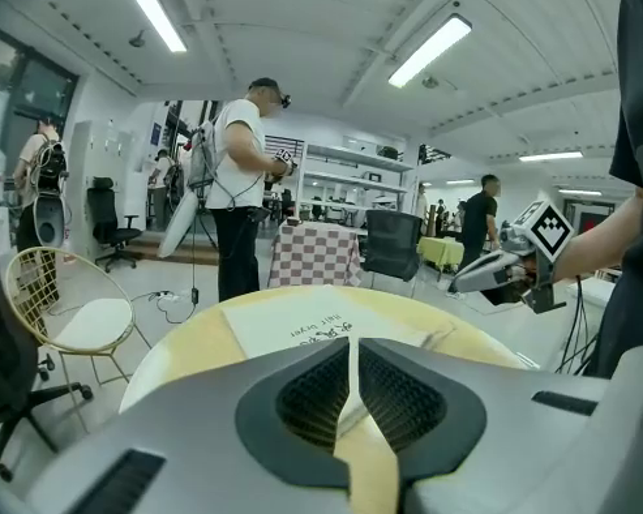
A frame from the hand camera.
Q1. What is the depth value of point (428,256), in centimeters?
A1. The camera sees point (428,256) at a depth of 313.7 cm.

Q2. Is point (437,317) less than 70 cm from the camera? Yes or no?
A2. Yes.

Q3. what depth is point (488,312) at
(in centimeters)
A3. The camera is separated from point (488,312) by 187.3 cm.

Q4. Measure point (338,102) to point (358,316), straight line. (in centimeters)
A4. The Euclidean distance from point (338,102) to point (358,316) measures 403.5 cm.

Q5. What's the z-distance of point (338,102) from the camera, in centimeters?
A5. The z-distance from the camera to point (338,102) is 307.0 cm.

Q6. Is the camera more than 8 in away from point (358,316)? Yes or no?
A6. Yes.

